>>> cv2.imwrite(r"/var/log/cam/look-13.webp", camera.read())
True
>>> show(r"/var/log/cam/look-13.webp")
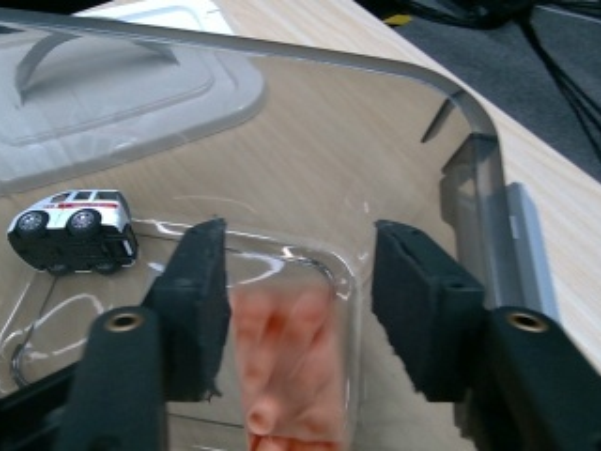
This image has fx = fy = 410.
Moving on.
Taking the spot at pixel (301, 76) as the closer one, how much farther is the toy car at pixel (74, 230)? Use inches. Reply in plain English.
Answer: 1.2 inches.
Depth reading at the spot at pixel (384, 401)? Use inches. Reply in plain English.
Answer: Somewhere near 8.8 inches.
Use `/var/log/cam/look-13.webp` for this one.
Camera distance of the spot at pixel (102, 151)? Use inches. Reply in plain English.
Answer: Roughly 11.0 inches from the viewpoint.
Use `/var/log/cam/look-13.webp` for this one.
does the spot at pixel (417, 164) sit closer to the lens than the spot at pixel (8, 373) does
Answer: Yes
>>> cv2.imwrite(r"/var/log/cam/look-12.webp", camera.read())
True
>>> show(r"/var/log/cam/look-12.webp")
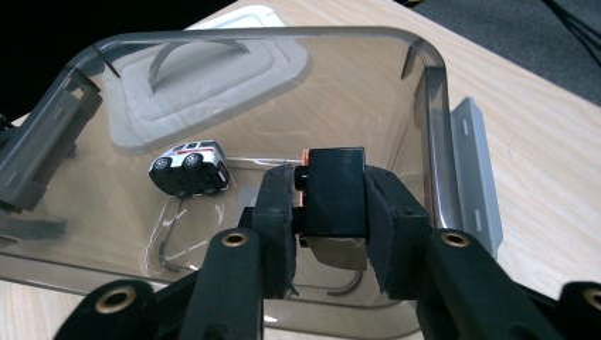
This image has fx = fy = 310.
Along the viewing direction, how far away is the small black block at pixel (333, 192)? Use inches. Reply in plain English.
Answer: It's about 3.8 inches away.
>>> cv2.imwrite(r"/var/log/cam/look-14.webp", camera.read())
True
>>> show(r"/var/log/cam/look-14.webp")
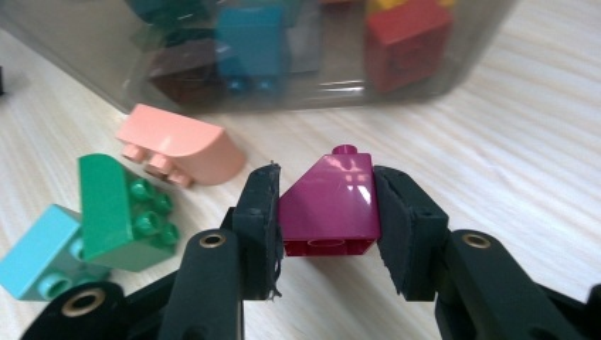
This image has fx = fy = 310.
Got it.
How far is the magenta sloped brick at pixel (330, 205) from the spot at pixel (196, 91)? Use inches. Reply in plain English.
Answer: Around 3.9 inches.
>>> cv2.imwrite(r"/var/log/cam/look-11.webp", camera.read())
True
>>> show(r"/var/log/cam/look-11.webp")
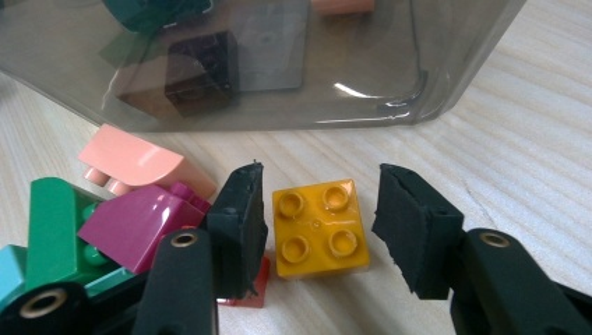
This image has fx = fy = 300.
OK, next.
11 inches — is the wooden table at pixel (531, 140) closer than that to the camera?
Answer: Yes
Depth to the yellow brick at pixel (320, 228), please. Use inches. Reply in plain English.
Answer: About 3.7 inches from the camera.
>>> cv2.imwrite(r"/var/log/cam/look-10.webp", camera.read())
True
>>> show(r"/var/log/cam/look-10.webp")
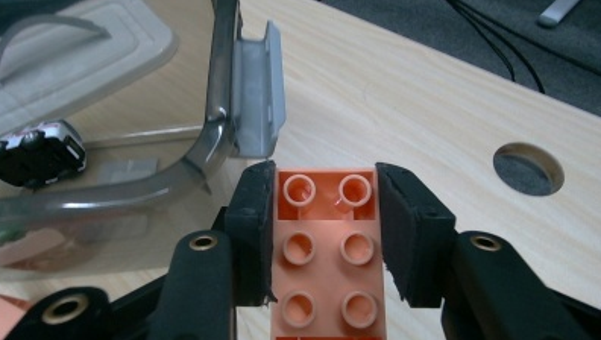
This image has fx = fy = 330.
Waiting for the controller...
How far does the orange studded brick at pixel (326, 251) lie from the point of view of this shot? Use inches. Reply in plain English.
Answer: Looks like 3.6 inches.
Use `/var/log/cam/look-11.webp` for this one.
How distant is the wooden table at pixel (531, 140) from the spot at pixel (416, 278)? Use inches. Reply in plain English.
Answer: It's about 3.8 inches.
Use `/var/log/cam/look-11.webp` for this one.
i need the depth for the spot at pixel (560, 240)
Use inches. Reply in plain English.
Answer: Looks like 4.3 inches.
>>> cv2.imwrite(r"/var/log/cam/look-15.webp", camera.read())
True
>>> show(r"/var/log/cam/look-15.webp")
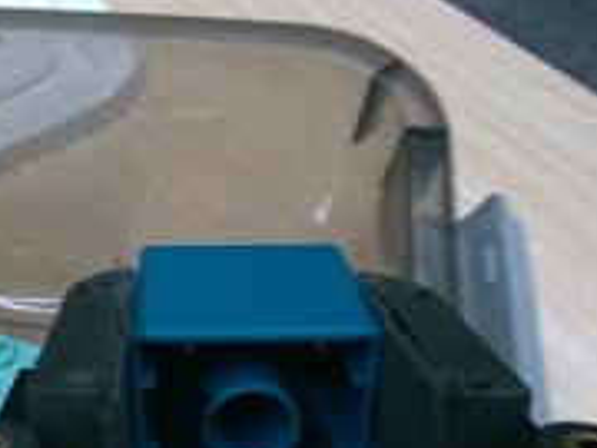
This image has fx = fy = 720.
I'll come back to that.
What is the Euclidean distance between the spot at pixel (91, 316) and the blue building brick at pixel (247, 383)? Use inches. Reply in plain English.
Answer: 0.8 inches
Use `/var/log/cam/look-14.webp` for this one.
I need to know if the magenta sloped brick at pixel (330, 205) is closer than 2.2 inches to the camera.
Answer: No
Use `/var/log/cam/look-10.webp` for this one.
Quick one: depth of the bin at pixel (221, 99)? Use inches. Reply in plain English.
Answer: Maybe 5.5 inches.
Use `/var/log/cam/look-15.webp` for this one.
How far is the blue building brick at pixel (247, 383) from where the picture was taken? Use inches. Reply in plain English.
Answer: Depth: 3.3 inches.
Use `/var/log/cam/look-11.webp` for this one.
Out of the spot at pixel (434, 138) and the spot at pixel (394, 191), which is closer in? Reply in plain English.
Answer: That's the spot at pixel (394, 191).
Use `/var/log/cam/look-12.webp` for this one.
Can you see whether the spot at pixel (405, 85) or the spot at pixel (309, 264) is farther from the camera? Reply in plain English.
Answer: The spot at pixel (309, 264), I'd say.
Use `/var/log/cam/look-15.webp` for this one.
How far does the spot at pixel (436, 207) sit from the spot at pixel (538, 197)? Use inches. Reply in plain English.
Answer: About 7.5 inches apart.
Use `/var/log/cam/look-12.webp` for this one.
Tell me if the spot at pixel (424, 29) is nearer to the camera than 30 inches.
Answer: Yes
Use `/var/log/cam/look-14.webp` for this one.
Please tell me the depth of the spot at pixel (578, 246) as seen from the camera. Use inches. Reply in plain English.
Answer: Roughly 4.6 inches from the viewpoint.
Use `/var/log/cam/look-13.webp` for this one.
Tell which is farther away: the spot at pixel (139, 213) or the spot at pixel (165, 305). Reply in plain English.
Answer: The spot at pixel (139, 213) is the more distant one.
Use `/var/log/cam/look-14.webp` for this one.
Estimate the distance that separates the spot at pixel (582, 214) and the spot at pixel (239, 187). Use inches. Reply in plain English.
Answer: They're about 5.7 inches apart.
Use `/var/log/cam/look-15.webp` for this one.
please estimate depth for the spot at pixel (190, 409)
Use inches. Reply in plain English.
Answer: Somewhere near 3.6 inches.
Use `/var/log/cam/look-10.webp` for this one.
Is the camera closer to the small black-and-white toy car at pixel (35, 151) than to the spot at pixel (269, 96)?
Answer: No
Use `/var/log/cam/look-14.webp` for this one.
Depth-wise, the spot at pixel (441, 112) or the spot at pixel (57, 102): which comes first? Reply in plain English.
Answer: The spot at pixel (441, 112) is the nearer one.
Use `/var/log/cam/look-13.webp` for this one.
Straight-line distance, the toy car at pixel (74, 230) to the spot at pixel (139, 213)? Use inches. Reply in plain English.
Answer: ~2.6 inches
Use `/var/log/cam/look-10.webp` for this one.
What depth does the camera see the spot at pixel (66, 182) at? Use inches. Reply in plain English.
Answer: Its depth is about 10.9 inches.
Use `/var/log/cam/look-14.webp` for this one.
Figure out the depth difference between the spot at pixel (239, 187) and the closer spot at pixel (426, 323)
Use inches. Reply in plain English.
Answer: by 1.4 inches
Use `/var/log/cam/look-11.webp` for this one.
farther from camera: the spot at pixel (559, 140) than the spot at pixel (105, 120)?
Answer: No
